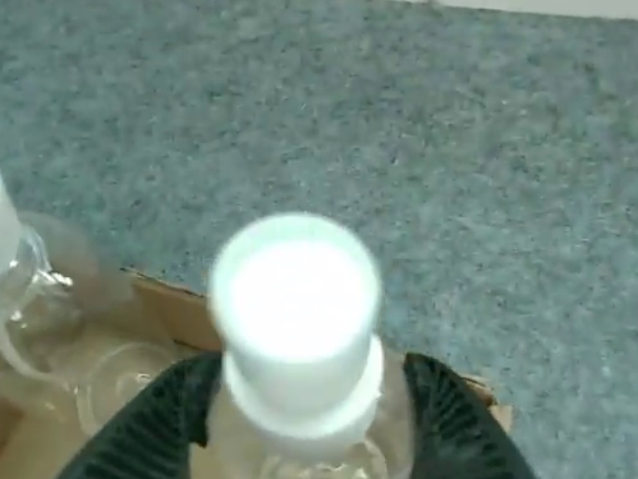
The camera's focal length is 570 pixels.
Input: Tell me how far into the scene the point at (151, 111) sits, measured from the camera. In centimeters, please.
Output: 25.7 cm
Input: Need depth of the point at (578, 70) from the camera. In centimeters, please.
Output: 26.1 cm
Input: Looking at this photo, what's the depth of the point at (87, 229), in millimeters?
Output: 228 mm
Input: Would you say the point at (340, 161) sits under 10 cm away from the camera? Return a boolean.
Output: false
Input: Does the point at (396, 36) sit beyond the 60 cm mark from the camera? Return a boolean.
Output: false
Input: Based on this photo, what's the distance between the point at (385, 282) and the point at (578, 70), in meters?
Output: 0.138 m
